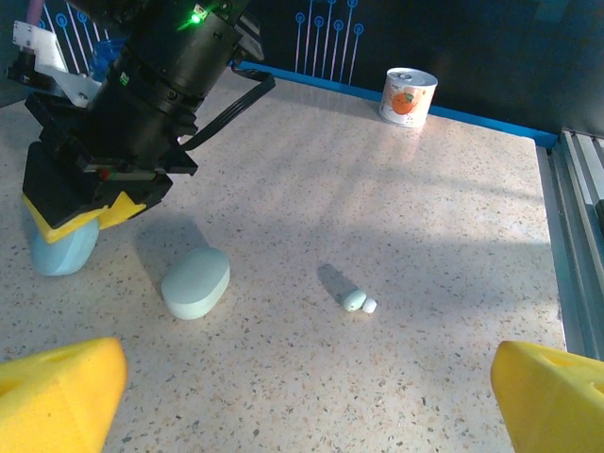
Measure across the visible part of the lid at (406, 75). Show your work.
Actual size ≈ 7.3 cm
Endpoints: (388, 72), (437, 82)
Apparent size = sqrt((437 - 388)^2 + (82 - 72)^2) = 50 px
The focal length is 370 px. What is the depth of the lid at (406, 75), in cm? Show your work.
Distance from the camera = focal length * actual size / apparent size = 370 * 7.3 / 50 = 54.0 cm
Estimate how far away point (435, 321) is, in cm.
29.0
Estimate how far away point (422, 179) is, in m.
0.445
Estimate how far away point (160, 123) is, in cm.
23.0
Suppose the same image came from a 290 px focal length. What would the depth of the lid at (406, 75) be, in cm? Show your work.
Distance from the camera = focal length * actual size / apparent size = 290 * 7.3 / 50 = 42.3 cm
